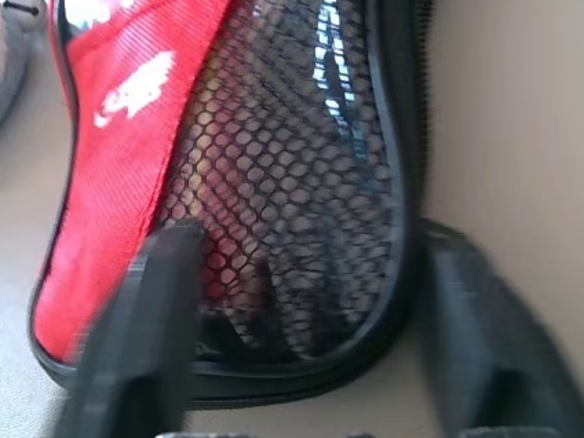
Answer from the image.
Input: How far does the surface at (181, 172) lie from the point of view of this shot, in cm?
Output: 11.2 centimetres.
Input: Depth-wise, which is further back, the surface at (402, 256) or the surface at (139, 160)?
Output: The surface at (139, 160).
Input: Please determine how far apart the surface at (507, 380) and the surface at (424, 244) are. Report lengths in cm.
Output: 2.8 centimetres.
Input: What's the distance from my viewpoint to the surface at (314, 422), in cm?
Output: 11.4 centimetres.
Input: From where this photo was taken, how far away is the surface at (424, 244), in cm?
Output: 9.2 centimetres.
Input: What's the distance to the surface at (143, 157) from the camera position, in cm?
Output: 11.8 centimetres.
Input: At what distance from the camera does the surface at (507, 380) appear, in cm?
Output: 7.0 centimetres.
